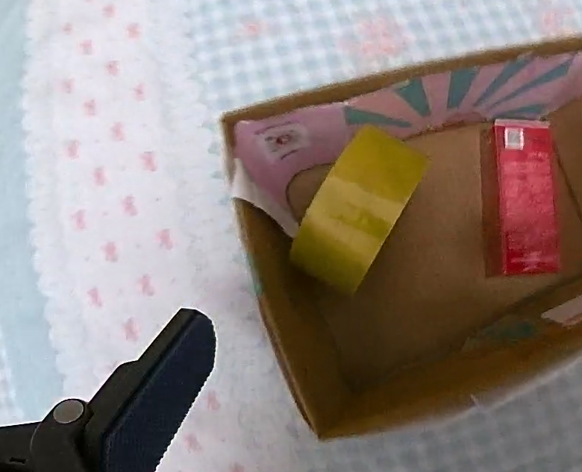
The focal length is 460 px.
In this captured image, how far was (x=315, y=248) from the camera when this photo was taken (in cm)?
23.3

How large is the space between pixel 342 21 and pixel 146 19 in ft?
0.57

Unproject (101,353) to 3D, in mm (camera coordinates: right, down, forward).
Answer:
(-145, 87, 316)

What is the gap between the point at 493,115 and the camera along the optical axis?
29.3cm

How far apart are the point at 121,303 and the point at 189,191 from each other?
3.80 inches

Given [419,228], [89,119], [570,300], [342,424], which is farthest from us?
[89,119]

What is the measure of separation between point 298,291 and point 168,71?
0.684 feet

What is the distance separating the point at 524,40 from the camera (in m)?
0.31

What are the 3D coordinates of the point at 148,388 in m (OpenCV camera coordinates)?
(-0.030, 0.030, 0.085)

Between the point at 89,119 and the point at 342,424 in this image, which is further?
the point at 89,119

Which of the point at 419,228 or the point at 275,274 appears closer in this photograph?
the point at 275,274

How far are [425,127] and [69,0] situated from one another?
369mm

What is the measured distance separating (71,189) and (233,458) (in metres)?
0.23

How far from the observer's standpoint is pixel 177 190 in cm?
32.9

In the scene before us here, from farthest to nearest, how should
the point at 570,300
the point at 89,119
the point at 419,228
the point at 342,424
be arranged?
1. the point at 89,119
2. the point at 419,228
3. the point at 570,300
4. the point at 342,424

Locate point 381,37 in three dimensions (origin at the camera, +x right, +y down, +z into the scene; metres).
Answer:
(0.066, -0.154, 0.329)

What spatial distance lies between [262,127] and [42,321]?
9.55 inches

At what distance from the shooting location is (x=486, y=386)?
195 millimetres

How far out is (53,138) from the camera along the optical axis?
0.35m

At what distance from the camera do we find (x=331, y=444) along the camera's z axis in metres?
0.29

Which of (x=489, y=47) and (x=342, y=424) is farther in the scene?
(x=489, y=47)

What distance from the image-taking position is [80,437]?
71 mm

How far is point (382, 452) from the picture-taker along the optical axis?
280 mm
